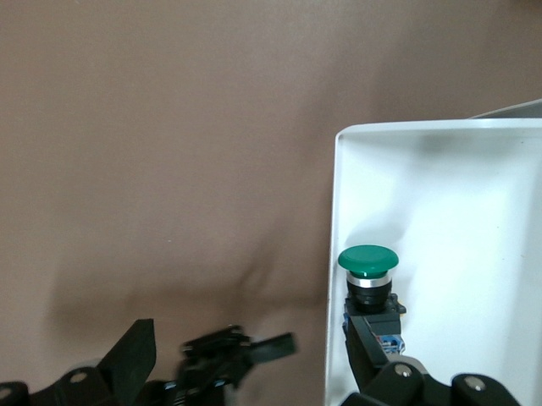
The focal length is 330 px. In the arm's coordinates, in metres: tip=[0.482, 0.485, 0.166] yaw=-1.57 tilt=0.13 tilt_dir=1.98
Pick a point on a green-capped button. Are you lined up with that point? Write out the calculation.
Green-capped button: at (366, 261)
Spot straight below the gripper: (280, 236)
Offset right in the picture ~ 0.064 m
Offset up in the picture ~ 0.015 m, after correcting for the viewing angle (in raw pixels, the point is below the landing spot)
Picture right, in the arm's axes = (cos(yaw), sin(yaw)) = (cos(-1.57), sin(-1.57)) = (0.001, -1.000)
Picture up, in the arm's axes = (-sin(yaw), cos(yaw)) = (1.000, 0.001)
Move = offset right * picture right + offset up * picture up = 0.064 * (0.001, -1.000) + 0.015 * (1.000, 0.001) = (0.015, -0.064) m
Goal = tip + move = (0.482, 0.485) + (0.015, -0.064) = (0.497, 0.421) m
Length of the move = sqrt(0.015**2 + (-0.064)**2) = 0.066 m
Lined up (within 0.02 m)? 0.066 >= 0.02, so no
